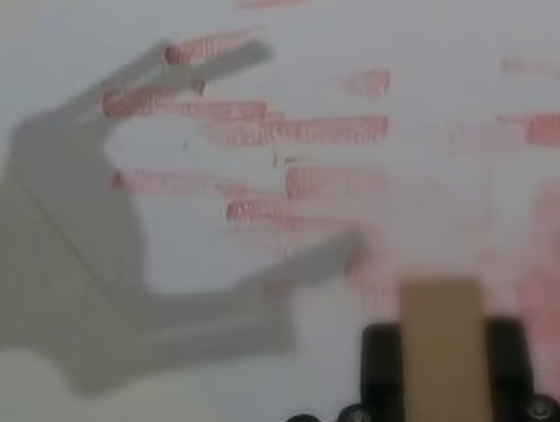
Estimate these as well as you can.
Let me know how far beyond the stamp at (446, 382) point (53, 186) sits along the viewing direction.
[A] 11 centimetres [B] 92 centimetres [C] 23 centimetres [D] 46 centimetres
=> [A] 11 centimetres
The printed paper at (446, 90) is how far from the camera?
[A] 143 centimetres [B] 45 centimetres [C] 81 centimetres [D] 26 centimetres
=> [D] 26 centimetres
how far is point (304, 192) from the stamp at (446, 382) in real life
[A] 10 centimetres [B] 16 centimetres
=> [A] 10 centimetres
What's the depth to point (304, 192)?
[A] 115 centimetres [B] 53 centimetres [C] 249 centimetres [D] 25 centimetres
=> [D] 25 centimetres
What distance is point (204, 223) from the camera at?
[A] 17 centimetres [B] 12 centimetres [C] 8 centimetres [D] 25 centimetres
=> [D] 25 centimetres
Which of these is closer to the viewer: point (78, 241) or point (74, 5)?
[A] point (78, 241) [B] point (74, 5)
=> [A] point (78, 241)
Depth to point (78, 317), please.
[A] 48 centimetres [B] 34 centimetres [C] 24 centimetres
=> [C] 24 centimetres
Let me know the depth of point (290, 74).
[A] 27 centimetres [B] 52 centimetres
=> [A] 27 centimetres
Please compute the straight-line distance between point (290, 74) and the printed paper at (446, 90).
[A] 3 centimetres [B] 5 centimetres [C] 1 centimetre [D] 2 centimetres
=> [B] 5 centimetres
